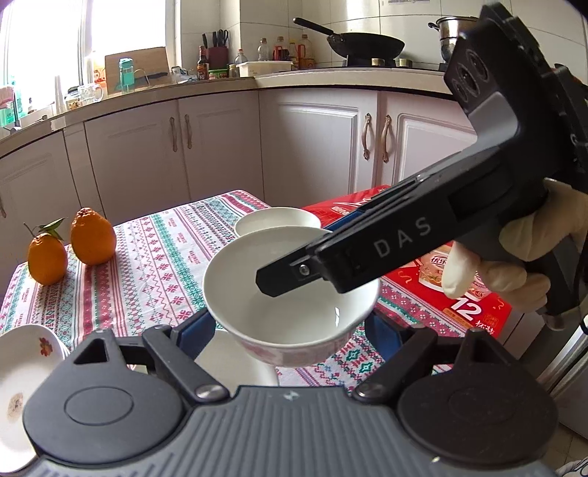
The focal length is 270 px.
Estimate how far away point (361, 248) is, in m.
0.091
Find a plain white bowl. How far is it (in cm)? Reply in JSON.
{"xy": [270, 217], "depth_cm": 40.0}
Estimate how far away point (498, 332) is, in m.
0.260
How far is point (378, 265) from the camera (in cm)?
9.1
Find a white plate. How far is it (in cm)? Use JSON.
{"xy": [233, 366], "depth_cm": 22.5}
